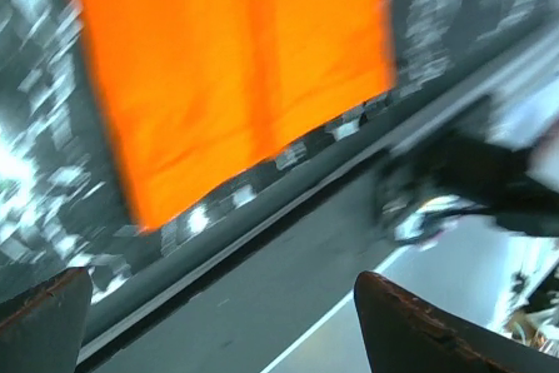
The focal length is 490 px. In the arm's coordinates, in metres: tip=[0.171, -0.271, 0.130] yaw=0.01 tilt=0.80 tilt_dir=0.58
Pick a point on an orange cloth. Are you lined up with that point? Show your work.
Orange cloth: pixel (239, 30)
Going straight down, the gripper lands at: (54, 166)
Offset right in the image ≈ 0.111 m
Offset up in the image ≈ 0.055 m
Image right, in the arm's axes = (cos(yaw), sin(yaw)) = (cos(0.01), sin(0.01)) = (1.000, 0.010)
Image up, in the arm's axes = (-sin(yaw), cos(yaw)) = (-0.010, 1.000)
Move = offset right * image right + offset up * image up = 0.111 * (1.000, 0.010) + 0.055 * (-0.010, 1.000) = (0.110, 0.056) m
New position = tip + move = (0.171, -0.271) + (0.110, 0.056) = (0.281, -0.215) m
Length of the move = sqrt(0.110^2 + 0.056^2) = 0.123 m
Lined up (within 0.02 m)? 0.123 >= 0.02, so no
